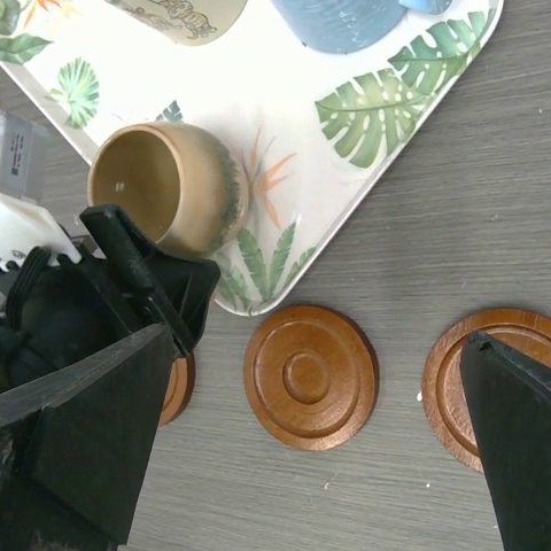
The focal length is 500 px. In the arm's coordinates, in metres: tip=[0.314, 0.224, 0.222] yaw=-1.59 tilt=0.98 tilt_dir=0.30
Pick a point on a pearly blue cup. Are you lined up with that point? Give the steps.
Pearly blue cup: pixel (338, 25)
Where the gripper would land if it went straight down: (448, 318)
Offset right in the image ≈ -0.064 m
Offset up in the image ≈ 0.198 m
Image right, in the arm's axes = (cos(yaw), sin(yaw)) = (cos(-1.59), sin(-1.59)) = (-0.019, -1.000)
Image up, in the arm's axes = (-sin(yaw), cos(yaw)) = (1.000, -0.019)
Move = offset right × image right + offset up × image up = -0.064 × (-0.019, -1.000) + 0.198 × (1.000, -0.019) = (0.199, 0.060) m
Goal = tip + move = (0.314, 0.224) + (0.199, 0.060) = (0.513, 0.284) m
Length of the move = √(0.199² + 0.060²) = 0.208 m
Lined up (within 0.02 m)? 0.208 ≥ 0.02, so no
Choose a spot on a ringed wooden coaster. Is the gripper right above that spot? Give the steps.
Ringed wooden coaster: pixel (310, 358)
Where the gripper would land if it went straight down: (448, 318)
Offset right in the image ≈ -0.102 m
Offset up in the image ≈ -0.031 m
Image right, in the arm's axes = (cos(yaw), sin(yaw)) = (cos(-1.59), sin(-1.59)) = (-0.019, -1.000)
Image up, in the arm's axes = (-sin(yaw), cos(yaw)) = (1.000, -0.019)
Move = offset right × image right + offset up × image up = -0.102 × (-0.019, -1.000) + (-0.031) × (1.000, -0.019) = (-0.029, 0.103) m
Goal = tip + move = (0.314, 0.224) + (-0.029, 0.103) = (0.285, 0.327) m
Length of the move = √((-0.029)² + 0.103²) = 0.107 m
Lined up (within 0.02 m)? 0.107 ≥ 0.02, so no
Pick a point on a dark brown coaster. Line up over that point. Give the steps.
Dark brown coaster: pixel (181, 387)
Where the gripper would land if it went straight down: (448, 318)
Offset right in the image ≈ -0.222 m
Offset up in the image ≈ -0.061 m
Image right, in the arm's axes = (cos(yaw), sin(yaw)) = (cos(-1.59), sin(-1.59)) = (-0.019, -1.000)
Image up, in the arm's axes = (-sin(yaw), cos(yaw)) = (1.000, -0.019)
Move = offset right × image right + offset up × image up = -0.222 × (-0.019, -1.000) + (-0.061) × (1.000, -0.019) = (-0.057, 0.223) m
Goal = tip + move = (0.314, 0.224) + (-0.057, 0.223) = (0.257, 0.447) m
Length of the move = √((-0.057)² + 0.223²) = 0.230 m
Lined up before moving (within 0.02 m)? 0.230 ≥ 0.02, so no
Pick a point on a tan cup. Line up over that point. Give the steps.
Tan cup: pixel (152, 165)
Where the gripper would land if it went straight down: (448, 318)
Offset right in the image ≈ -0.193 m
Offset up in the image ≈ 0.108 m
Image right, in the arm's axes = (cos(yaw), sin(yaw)) = (cos(-1.59), sin(-1.59)) = (-0.019, -1.000)
Image up, in the arm's axes = (-sin(yaw), cos(yaw)) = (1.000, -0.019)
Move = offset right × image right + offset up × image up = -0.193 × (-0.019, -1.000) + 0.108 × (1.000, -0.019) = (0.112, 0.191) m
Goal = tip + move = (0.314, 0.224) + (0.112, 0.191) = (0.426, 0.415) m
Length of the move = √(0.112² + 0.191²) = 0.221 m
Lined up before moving (within 0.02 m)? 0.221 ≥ 0.02, so no
